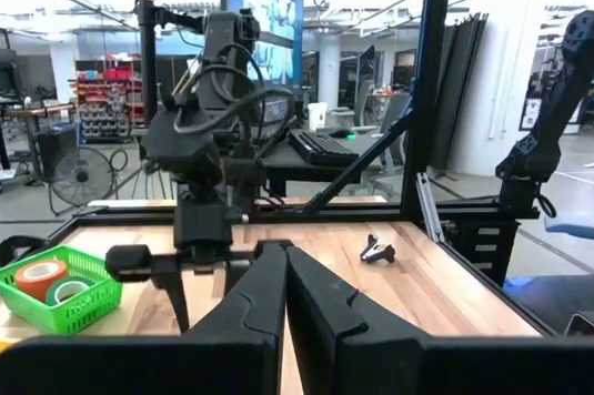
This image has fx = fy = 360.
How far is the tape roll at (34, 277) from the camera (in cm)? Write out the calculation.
Real span ≈ 5.6 cm
Edge pixels: (25, 292), (53, 259)
Apparent span = √((53 - 25)² + (292 - 259)²) = 43 px
Distance = focal length · real span / apparent span = 360 · 5.6 / 43 = 46.9 cm
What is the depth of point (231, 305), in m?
0.069
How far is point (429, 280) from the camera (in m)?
0.547
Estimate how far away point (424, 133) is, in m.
0.715
